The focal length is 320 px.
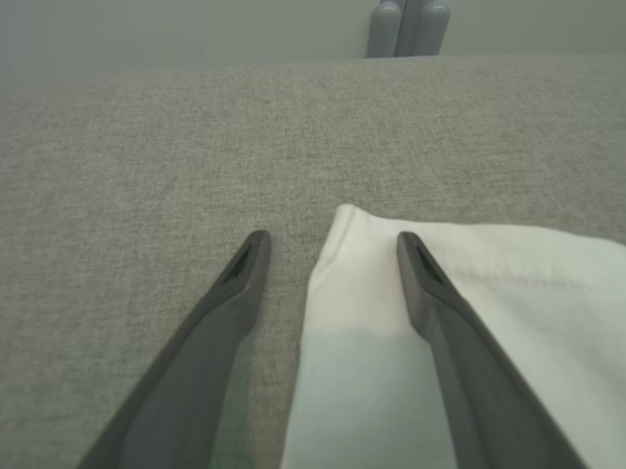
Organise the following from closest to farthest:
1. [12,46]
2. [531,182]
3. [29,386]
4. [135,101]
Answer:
[29,386] < [531,182] < [135,101] < [12,46]

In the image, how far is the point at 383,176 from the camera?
0.11 meters

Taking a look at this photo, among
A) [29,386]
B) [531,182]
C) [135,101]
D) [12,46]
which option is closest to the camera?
[29,386]

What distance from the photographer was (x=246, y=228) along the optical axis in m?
0.10

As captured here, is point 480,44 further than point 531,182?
Yes

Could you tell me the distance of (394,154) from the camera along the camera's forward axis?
0.12m

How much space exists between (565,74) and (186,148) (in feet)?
0.57

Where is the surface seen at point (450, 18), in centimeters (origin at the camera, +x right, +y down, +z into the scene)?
(18.5, -29.1, 40.1)

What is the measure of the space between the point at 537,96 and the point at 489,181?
0.06 metres

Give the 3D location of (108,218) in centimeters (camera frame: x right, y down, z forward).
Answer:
(-6.8, -0.5, 10.6)

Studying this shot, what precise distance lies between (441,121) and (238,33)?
0.39 metres

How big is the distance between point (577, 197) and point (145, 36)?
0.50 meters

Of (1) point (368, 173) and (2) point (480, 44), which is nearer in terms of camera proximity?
(1) point (368, 173)

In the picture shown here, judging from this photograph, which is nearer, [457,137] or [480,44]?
[457,137]

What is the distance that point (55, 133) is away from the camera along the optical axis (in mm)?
126

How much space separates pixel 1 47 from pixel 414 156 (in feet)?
1.91

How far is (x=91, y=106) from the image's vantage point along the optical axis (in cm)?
13.4

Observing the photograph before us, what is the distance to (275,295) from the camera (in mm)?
93

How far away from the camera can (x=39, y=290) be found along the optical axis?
0.10 m

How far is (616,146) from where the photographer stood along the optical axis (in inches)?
4.53

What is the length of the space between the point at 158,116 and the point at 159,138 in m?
0.01

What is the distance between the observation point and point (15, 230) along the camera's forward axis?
0.11 meters

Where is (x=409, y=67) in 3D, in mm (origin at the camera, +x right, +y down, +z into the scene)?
(50, -86, 156)
